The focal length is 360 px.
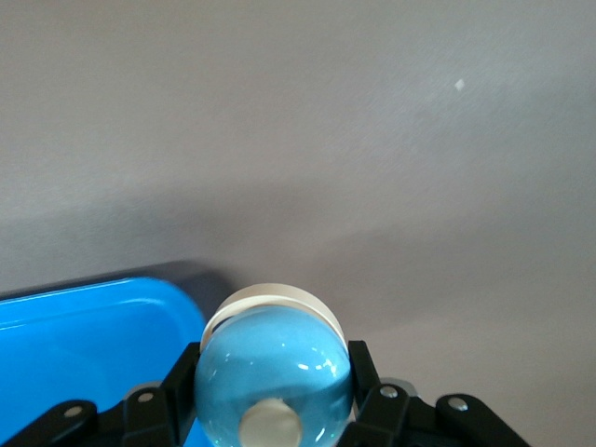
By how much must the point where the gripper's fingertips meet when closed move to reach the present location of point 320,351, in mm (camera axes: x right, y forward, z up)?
(18, -46, 18)

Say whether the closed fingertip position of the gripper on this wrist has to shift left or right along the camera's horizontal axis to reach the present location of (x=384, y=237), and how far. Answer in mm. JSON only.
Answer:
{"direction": "right", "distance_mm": 65}

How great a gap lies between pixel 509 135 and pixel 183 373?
8.75 inches

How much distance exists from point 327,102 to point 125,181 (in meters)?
0.14

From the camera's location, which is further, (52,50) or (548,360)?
(548,360)

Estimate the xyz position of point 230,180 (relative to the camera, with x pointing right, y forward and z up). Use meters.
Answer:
(-0.044, 0.225, 0.028)

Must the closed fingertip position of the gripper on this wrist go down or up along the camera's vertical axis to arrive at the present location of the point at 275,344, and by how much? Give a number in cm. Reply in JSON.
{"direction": "up", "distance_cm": 2.2}

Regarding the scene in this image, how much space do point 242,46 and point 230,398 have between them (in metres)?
0.19

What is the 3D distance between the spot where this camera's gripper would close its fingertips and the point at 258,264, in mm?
80

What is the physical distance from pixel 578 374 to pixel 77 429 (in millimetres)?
297

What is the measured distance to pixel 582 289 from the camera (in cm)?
23.7

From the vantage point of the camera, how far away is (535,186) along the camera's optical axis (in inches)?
8.88

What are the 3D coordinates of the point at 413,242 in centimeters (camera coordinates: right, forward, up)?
(7.3, 23.2, -1.1)

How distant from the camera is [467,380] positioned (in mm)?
248

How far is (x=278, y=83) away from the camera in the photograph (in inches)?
8.50

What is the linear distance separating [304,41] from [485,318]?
0.21 m

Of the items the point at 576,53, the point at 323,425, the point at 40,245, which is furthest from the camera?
the point at 40,245

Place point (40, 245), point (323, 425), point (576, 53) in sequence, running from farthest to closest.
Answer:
point (40, 245) > point (576, 53) > point (323, 425)

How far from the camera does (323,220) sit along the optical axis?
0.753ft

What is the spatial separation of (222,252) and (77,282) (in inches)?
3.89

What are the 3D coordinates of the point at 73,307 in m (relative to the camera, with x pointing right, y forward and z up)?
(-0.130, 0.205, -0.048)

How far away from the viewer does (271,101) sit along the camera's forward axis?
218 millimetres

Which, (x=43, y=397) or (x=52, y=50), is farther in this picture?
(x=43, y=397)

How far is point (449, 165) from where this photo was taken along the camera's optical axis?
224 millimetres

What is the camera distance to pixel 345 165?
0.734ft

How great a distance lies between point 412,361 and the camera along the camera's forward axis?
246 mm

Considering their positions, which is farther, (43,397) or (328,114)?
(43,397)
